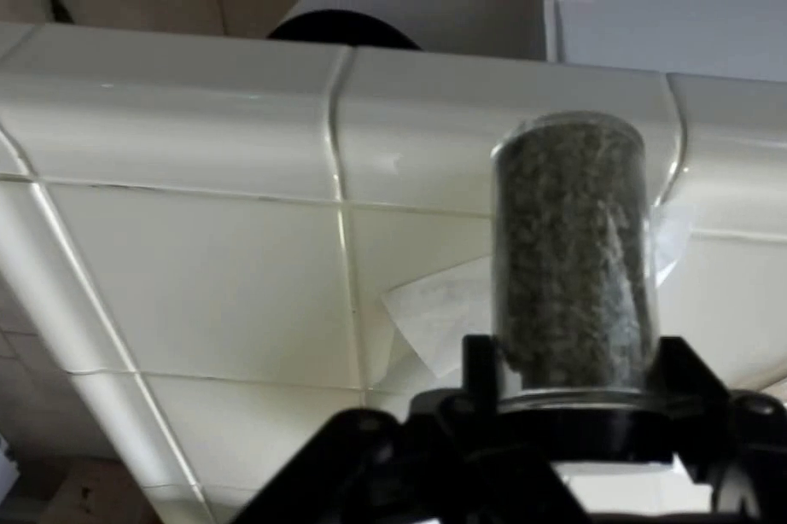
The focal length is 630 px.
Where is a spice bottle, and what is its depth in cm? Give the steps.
Pixel: (574, 256)
Opposite edges: (492, 252), (650, 250)
Span in pixels = √((650 - 492)² + (252 - 250)²) = 158 px
Actual span ≈ 3.7 cm
Distance from the camera = focal length × actual span / span in pixels = 630 × 3.7 / 158 = 14.8 cm
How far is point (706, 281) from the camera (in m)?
0.331
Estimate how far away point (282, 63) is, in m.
0.287
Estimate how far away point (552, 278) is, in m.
0.139
